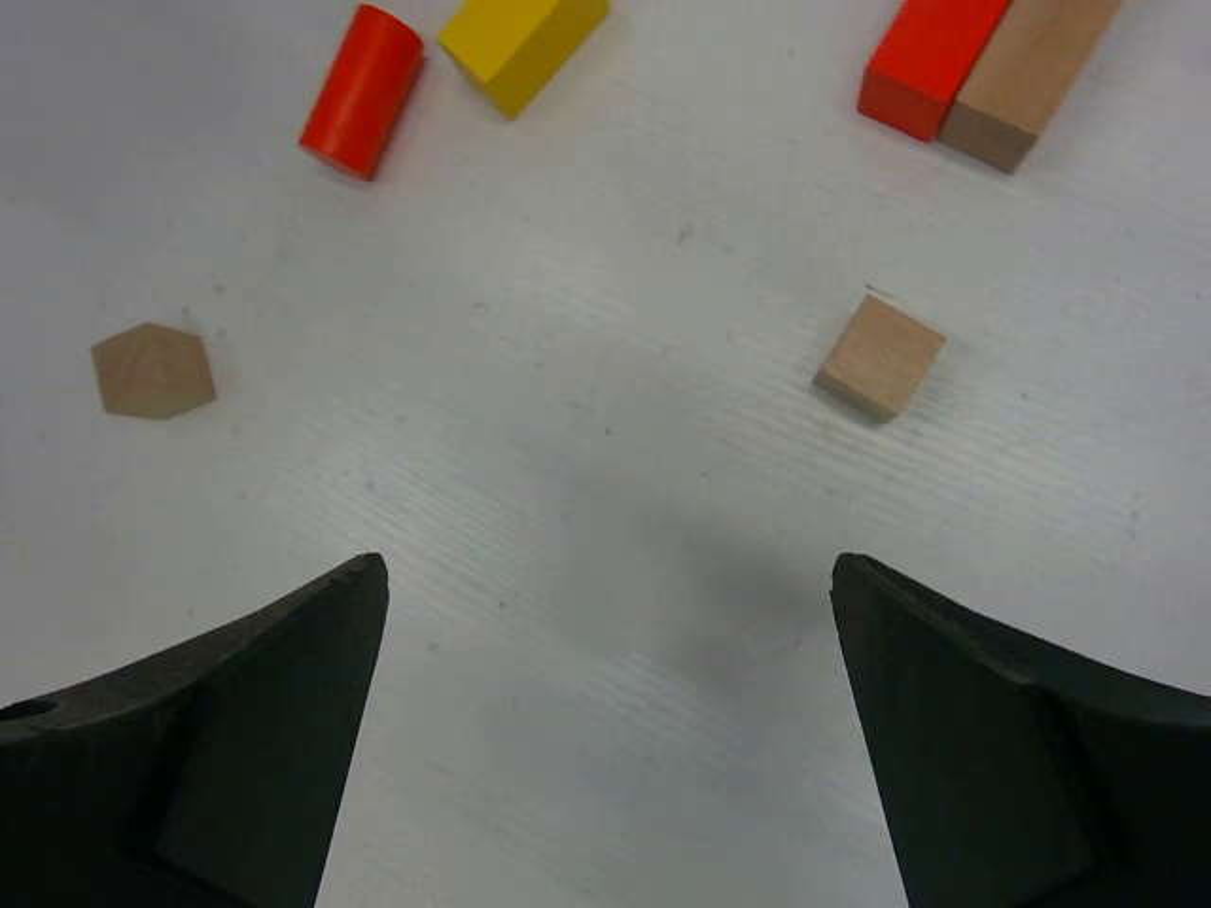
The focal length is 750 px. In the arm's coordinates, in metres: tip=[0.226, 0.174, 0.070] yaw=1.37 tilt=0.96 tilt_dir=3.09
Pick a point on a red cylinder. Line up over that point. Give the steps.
Red cylinder: pixel (347, 133)
Where the gripper would land: (670, 542)
Gap right in the image ≈ -0.103 m
Gap up in the image ≈ 0.132 m
Image right, in the arm's axes = (cos(yaw), sin(yaw)) = (cos(1.37), sin(1.37)) = (0.199, 0.980)
Image up, in the arm's axes = (-sin(yaw), cos(yaw)) = (-0.980, 0.199)
Move = gap right × image right + gap up × image up = -0.103 × (0.199, 0.980) + 0.132 × (-0.980, 0.199) = (-0.150, -0.075) m
Target = tip + move = (0.226, 0.174) + (-0.150, -0.075) = (0.076, 0.099) m
Length of the move = √((-0.150)² + (-0.075)²) = 0.168 m
Lined up already (within 0.02 m)? 0.168 ≥ 0.02, so no
